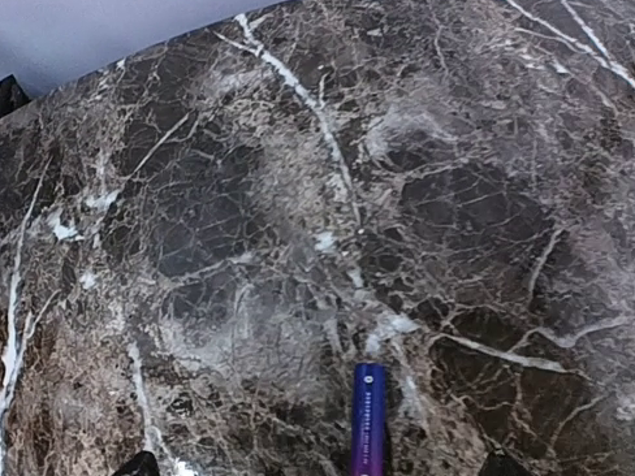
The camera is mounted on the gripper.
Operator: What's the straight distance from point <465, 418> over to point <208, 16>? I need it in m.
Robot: 0.305 m
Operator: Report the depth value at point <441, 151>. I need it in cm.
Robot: 18.6 cm
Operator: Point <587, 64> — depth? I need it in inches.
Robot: 8.1 in
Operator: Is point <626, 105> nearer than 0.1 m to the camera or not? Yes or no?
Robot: No
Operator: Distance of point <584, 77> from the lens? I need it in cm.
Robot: 20.1 cm
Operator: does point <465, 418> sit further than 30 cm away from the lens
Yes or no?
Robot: No
